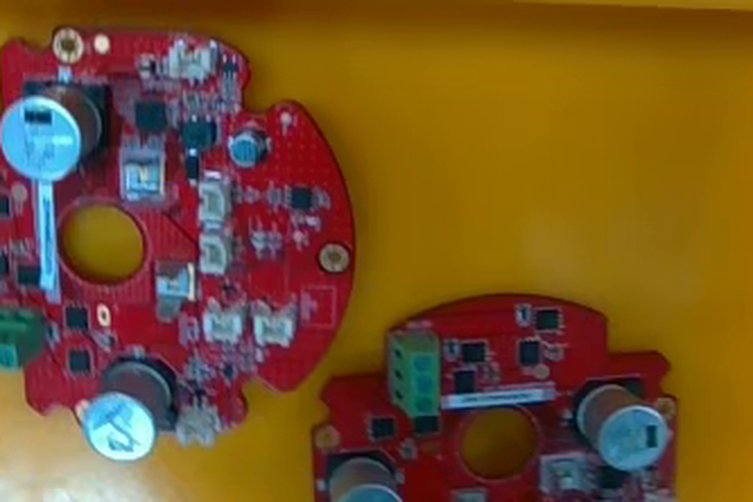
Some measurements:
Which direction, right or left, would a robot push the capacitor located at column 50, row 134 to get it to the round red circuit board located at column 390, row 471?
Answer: Right.
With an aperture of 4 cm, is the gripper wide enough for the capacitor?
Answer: Yes.
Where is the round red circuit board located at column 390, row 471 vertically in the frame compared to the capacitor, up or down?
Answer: Down.
